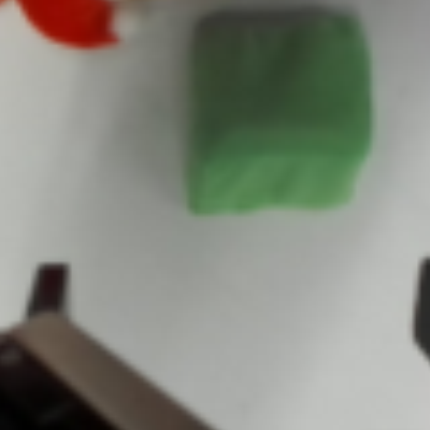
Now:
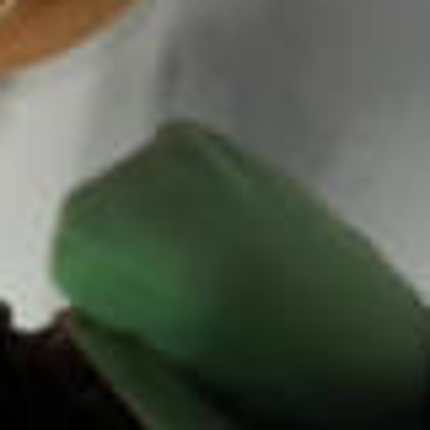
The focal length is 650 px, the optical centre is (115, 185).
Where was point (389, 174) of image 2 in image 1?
[419, 88]
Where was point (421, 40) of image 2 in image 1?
out of view
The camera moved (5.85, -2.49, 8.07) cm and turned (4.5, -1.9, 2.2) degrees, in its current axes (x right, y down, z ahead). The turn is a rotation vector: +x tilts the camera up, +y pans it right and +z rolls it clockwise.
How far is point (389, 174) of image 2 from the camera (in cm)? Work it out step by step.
Same point in image 1: (419, 88)
Lens distortion: small
Without the rotation = (419, 88) rotated by (-4.5, 1.9, -2.2) degrees = (440, 126)
Disparity in x = 440 − 389 = 51 px
Pixels from centre = 440 − 115 = 325 px
Depth = (focal length × move right − pixels from centre × move ahead) / disparity = (650 × 5.85 − 325 × 8.07) / 51 = (3802.5 − 2622.75) / 51 = 1179.75 / 51 = 23.1 cm
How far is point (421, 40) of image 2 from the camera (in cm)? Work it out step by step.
Same point in image 1: out of view, so can't triangulate
Depth ≈ 22.0 cm
